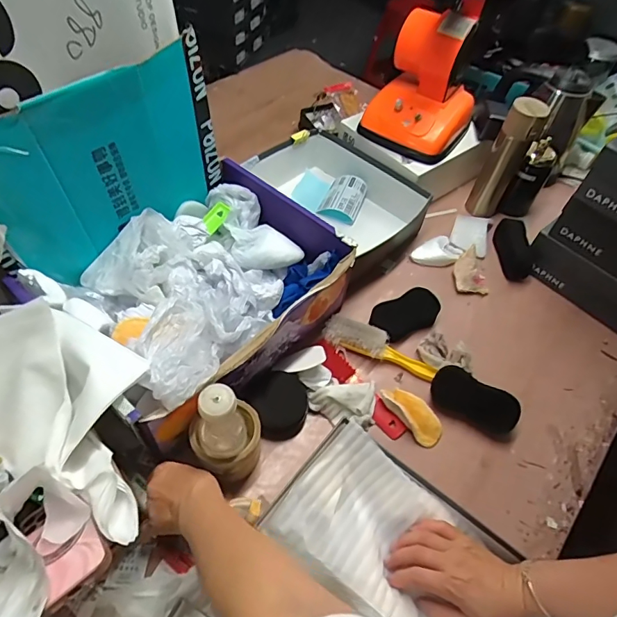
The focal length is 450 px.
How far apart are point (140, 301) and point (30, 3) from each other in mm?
359

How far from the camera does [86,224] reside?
2.084ft

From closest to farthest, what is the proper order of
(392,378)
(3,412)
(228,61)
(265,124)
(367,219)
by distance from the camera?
1. (3,412)
2. (392,378)
3. (367,219)
4. (265,124)
5. (228,61)

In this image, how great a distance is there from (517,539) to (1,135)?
2.597 feet

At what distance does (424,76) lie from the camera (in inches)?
34.25

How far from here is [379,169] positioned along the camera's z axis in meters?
0.901

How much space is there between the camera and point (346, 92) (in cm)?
103.9

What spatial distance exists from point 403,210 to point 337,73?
23.85 inches

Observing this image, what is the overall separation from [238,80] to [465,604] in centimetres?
125.5

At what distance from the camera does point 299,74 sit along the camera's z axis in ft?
4.130

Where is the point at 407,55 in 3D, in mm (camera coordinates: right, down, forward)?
(185, -474, 854)

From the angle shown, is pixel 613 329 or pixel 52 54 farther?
pixel 613 329

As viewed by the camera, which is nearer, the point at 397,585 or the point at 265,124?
the point at 397,585

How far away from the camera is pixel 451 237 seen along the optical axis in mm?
904

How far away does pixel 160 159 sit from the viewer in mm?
657

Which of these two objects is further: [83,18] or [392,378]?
[392,378]

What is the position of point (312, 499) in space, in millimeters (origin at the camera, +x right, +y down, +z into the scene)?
(4, 222, 525)

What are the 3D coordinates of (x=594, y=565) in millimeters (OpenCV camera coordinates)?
(279, 251, 443)

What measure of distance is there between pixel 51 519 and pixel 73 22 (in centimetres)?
52.4

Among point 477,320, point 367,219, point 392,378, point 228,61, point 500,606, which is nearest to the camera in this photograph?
point 500,606

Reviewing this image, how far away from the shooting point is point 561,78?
0.941 metres

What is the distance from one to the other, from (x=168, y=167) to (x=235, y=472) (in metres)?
0.449

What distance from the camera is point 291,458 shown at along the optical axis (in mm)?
635
